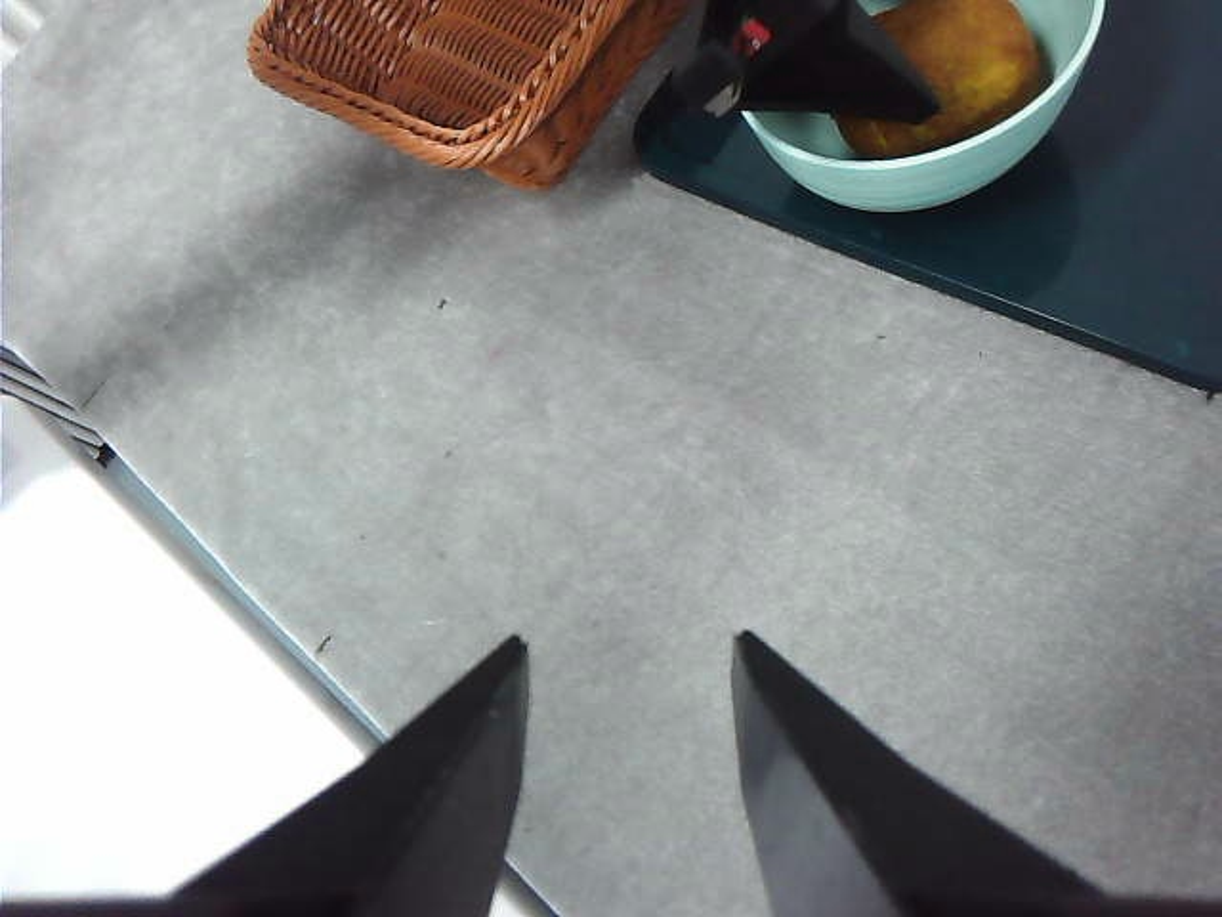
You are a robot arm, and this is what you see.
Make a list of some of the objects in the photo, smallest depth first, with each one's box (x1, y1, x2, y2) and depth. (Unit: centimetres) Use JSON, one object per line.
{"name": "dark green tray", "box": [636, 0, 1222, 392], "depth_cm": 29.5}
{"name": "light green bowl", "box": [743, 0, 1106, 212], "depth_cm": 32.9}
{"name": "brown wicker basket", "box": [248, 0, 687, 187], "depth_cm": 41.7}

